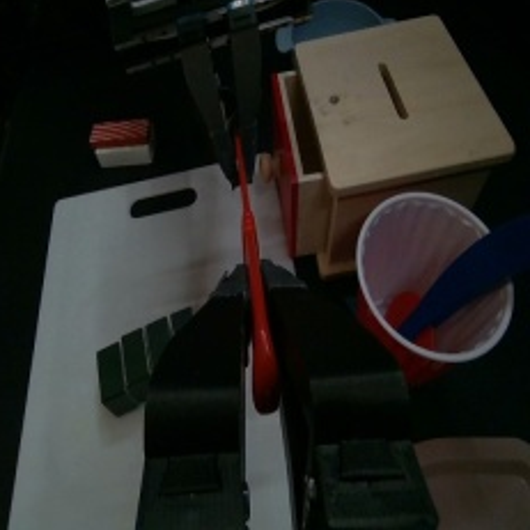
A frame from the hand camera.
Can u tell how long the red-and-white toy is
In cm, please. 7.5 cm
